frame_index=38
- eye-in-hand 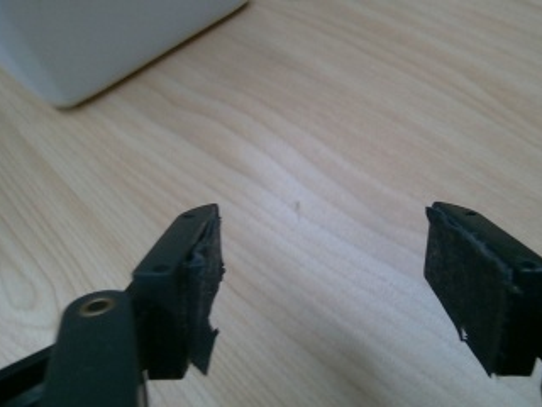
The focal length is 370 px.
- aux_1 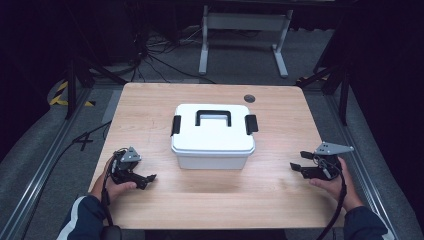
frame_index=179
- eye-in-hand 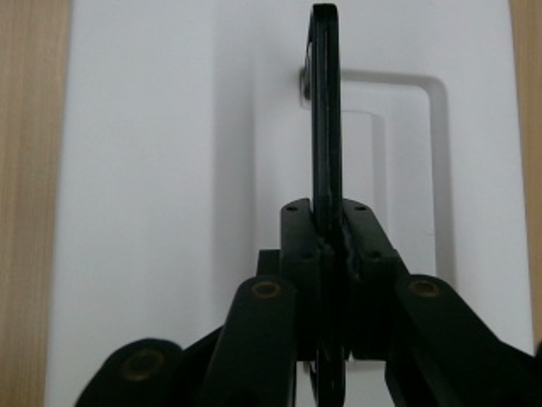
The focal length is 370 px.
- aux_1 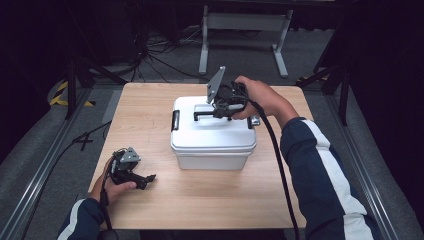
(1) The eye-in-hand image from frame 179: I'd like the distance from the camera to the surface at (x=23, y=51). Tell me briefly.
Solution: Somewhere near 27.7 cm.
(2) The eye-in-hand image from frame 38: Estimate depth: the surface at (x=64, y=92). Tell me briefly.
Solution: Close to 20.0 cm.
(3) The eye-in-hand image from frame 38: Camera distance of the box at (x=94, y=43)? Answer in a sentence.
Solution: The camera is 19.5 cm from the box at (x=94, y=43).
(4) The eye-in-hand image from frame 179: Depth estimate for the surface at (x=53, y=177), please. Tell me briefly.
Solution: Around 27.9 cm.
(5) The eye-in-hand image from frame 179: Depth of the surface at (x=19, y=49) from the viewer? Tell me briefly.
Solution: 27.6 cm, roughly.
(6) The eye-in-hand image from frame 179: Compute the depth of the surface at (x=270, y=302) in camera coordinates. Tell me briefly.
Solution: 7.0 cm.
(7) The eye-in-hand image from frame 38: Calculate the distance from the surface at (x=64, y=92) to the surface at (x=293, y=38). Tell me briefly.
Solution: Roughly 14.0 cm.
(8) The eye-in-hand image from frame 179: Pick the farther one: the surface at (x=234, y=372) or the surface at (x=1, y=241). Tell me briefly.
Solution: The surface at (x=1, y=241), I'd say.
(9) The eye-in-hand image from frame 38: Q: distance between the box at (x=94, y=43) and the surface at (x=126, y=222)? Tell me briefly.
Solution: Around 9.8 cm.
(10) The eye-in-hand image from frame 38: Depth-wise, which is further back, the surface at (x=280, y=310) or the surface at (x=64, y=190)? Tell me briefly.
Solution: Looks like the surface at (x=64, y=190).
